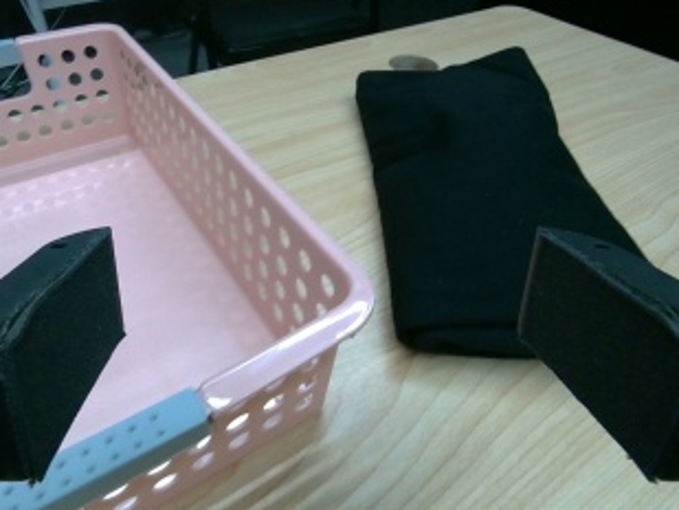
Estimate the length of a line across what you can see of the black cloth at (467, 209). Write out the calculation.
Physical span: about 11.8 cm
Opposite edges: (384, 224), (592, 188)
Span in the image = sqrt((592 - 384)^2 + (224 - 188)^2) = 211 px
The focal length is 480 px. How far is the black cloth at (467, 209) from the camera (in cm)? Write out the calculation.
Distance from the camera = focal length * physical span / span in the image = 480 * 11.8 / 211 = 26.8 cm
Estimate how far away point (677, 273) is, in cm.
27.6
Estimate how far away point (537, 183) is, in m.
0.258
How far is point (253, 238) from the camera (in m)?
0.221
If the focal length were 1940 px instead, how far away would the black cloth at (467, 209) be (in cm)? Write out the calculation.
Distance from the camera = focal length * physical span / span in the image = 1940 * 11.8 / 211 = 108.5 cm
